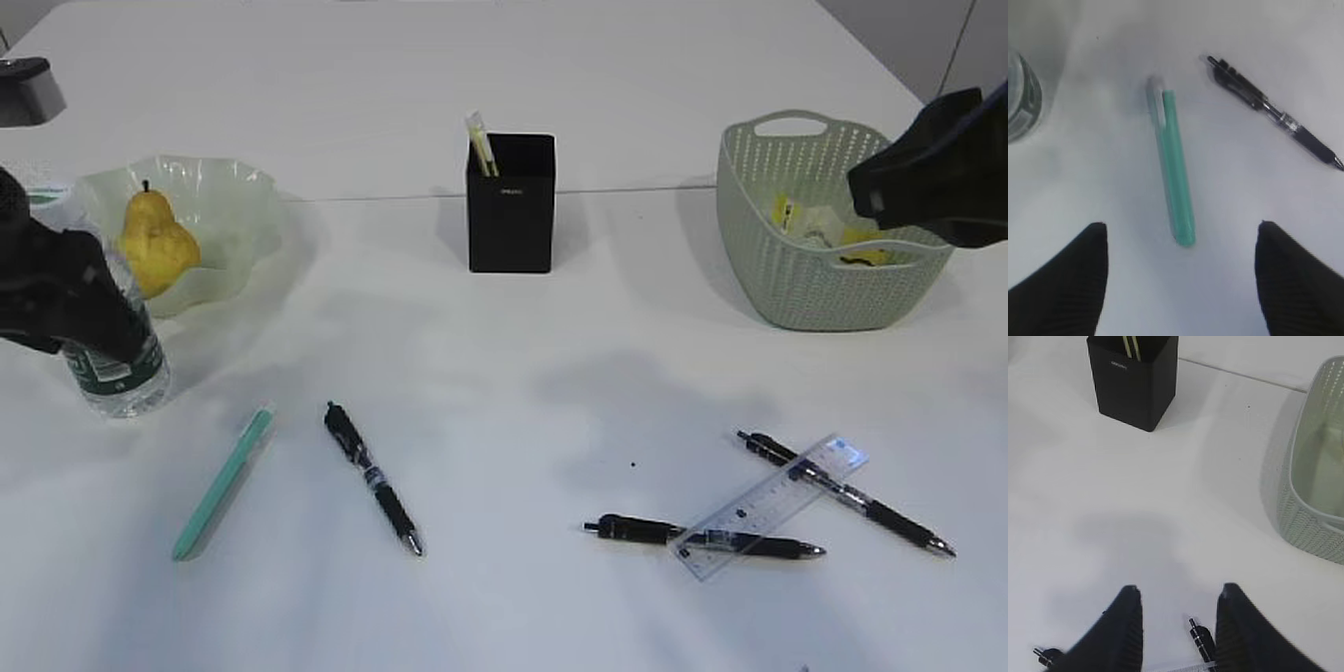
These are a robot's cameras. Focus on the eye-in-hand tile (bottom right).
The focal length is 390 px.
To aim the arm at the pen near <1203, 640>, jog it 1.0 inches right and 6.8 inches down.
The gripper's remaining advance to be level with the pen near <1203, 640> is 6.7 inches.
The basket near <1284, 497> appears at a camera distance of 14.2 inches.
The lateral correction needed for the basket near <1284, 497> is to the right.
